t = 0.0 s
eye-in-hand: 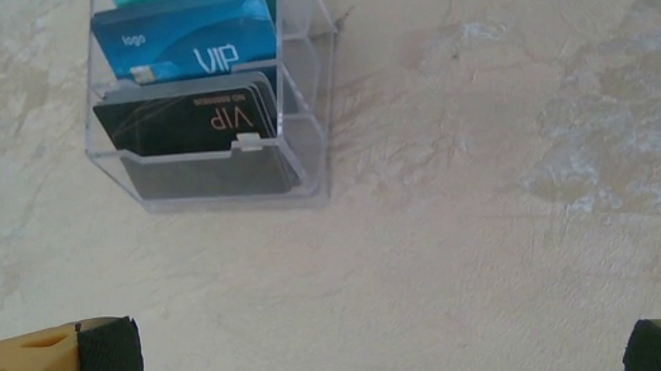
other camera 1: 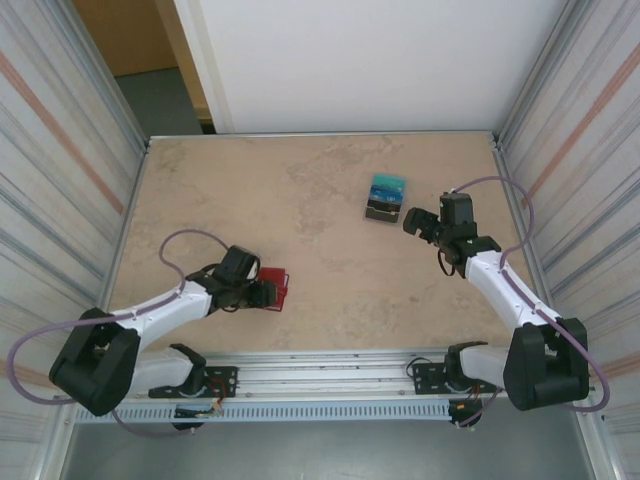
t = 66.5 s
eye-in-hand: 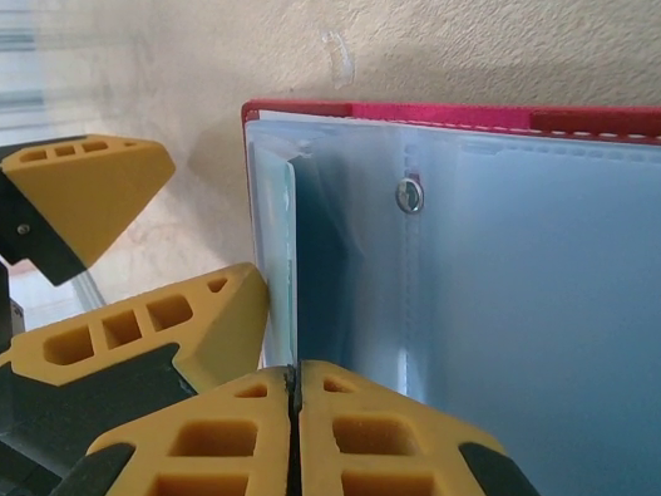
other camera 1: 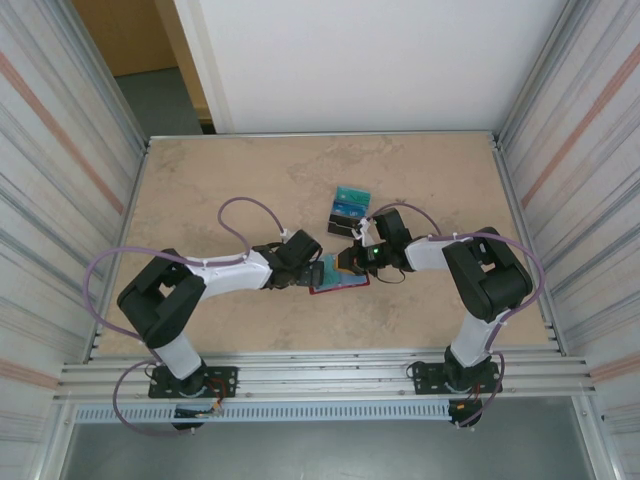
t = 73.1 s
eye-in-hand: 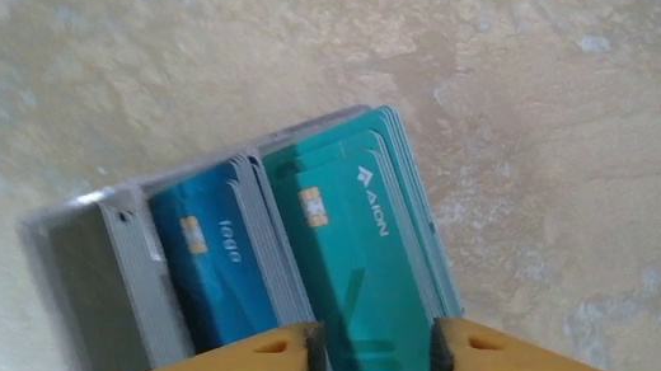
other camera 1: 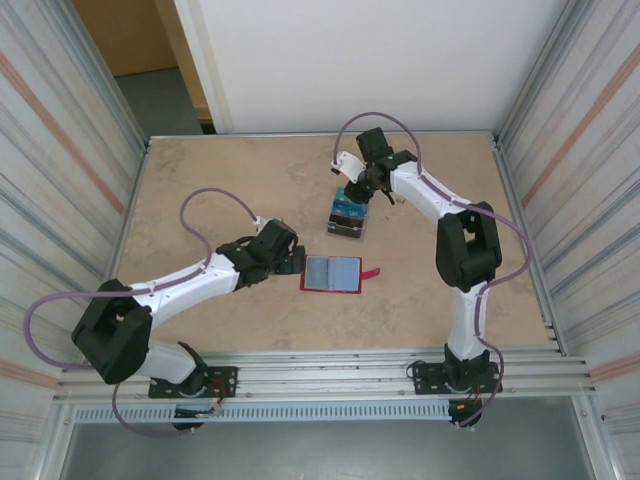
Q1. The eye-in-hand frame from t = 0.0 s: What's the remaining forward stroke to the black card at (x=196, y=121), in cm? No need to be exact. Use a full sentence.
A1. Depth-wise, along the approach, the black card at (x=196, y=121) lies in front of the fingers by 13 centimetres.

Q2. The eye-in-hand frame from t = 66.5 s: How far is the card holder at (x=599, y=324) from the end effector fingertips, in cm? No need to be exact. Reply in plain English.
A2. Straight-line range from the fingertips to the card holder at (x=599, y=324): 5 centimetres.

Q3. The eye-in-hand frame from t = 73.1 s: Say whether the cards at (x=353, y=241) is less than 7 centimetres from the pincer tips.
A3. yep

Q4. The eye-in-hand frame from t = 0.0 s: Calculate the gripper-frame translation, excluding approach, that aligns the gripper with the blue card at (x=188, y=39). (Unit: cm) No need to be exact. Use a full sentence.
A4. Before approaching the blue card at (x=188, y=39), the arm must first move 9 centimetres to the left and 2 centimetres up.

